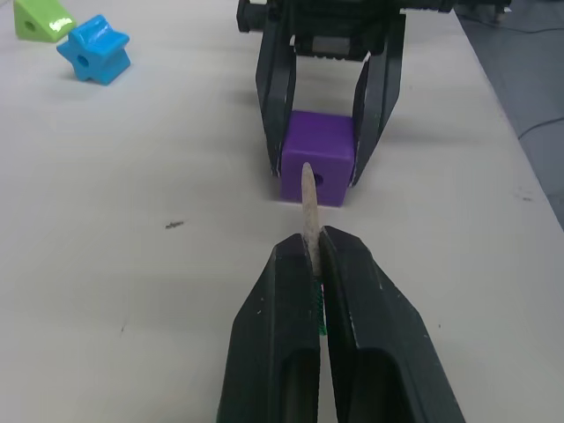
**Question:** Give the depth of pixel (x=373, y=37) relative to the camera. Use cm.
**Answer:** 15.3 cm

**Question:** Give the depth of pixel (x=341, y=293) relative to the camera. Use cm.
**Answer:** 6.8 cm

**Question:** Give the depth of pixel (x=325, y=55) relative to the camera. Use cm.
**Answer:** 17.5 cm

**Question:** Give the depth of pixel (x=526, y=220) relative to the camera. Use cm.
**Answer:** 15.0 cm

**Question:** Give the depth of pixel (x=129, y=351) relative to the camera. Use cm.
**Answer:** 11.3 cm

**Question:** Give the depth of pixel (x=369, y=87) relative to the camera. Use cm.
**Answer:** 14.1 cm

